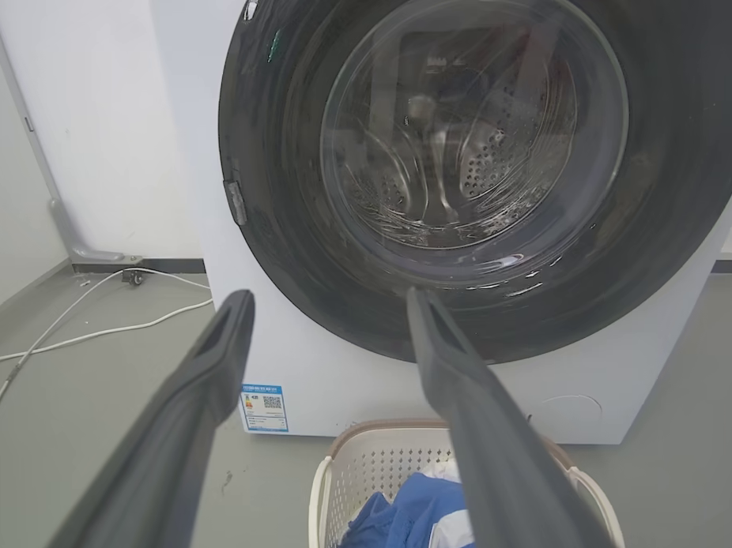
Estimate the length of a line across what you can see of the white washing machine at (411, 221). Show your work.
Actual span ≈ 59.2 cm
Edges: (195, 221), (730, 221)
Span in the image = 730 - 195 = 535 px
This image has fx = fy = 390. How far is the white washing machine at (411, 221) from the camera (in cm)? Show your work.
Depth = focal length × actual span / span in the image = 390 × 59.2 / 535 = 43.2 cm
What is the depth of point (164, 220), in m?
1.098
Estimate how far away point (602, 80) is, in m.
0.354
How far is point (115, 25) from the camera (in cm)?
83.9
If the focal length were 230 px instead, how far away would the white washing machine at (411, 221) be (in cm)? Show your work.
Depth = focal length × actual span / span in the image = 230 × 59.2 / 535 = 25.5 cm
